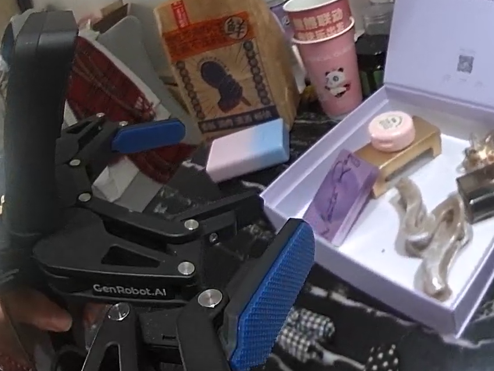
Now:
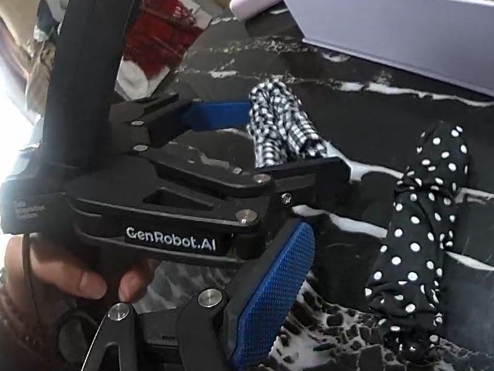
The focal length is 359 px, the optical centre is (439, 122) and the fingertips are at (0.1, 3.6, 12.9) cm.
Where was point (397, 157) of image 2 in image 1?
[354, 351]
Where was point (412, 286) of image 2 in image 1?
out of view
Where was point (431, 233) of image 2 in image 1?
out of view
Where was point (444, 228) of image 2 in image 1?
out of view
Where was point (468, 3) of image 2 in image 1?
[401, 286]
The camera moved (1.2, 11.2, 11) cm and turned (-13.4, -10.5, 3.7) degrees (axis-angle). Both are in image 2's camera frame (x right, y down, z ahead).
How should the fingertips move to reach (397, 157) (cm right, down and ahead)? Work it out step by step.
In image 1: (354, 351)
Lens distortion: too large to triangulate
Depth by eye: about 18.3 cm
Right of the camera = (x - centre x) * depth / focal length = (397 - 439) * 18.3 / 359 = -2.1 cm
Down from the camera = (y - centre y) * depth / focal length = (157 - 122) * 18.3 / 359 = 1.8 cm
From the fingertips = (right, down, depth) - fingertips = (-2.1, 1.8, 18.3) - (0.1, 3.6, 12.9) = (-2.2, -1.8, 5.4) cm
Between the fingers? no
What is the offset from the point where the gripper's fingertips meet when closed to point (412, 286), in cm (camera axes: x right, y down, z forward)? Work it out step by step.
In image 1: out of view, so can't triangulate
Depth by eye: about 11.2 cm
Right of the camera: about -0.9 cm
Down from the camera: about 5.5 cm
From the fingertips = (right, down, depth) - fingertips = (-0.9, 5.5, 11.2) - (0.1, 3.6, 12.9) = (-1.0, 1.9, -1.7) cm
Between the fingers? maybe
